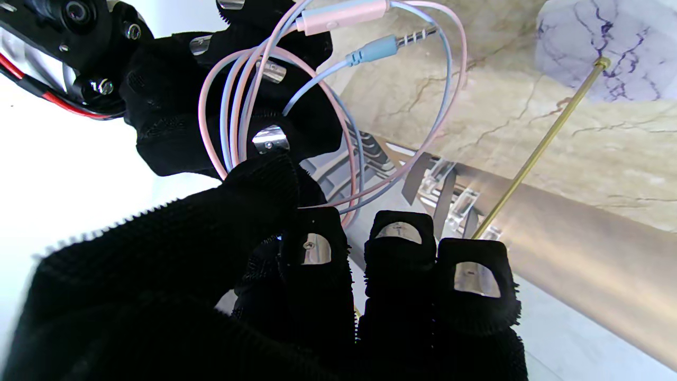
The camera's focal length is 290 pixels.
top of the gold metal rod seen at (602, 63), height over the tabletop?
130 mm
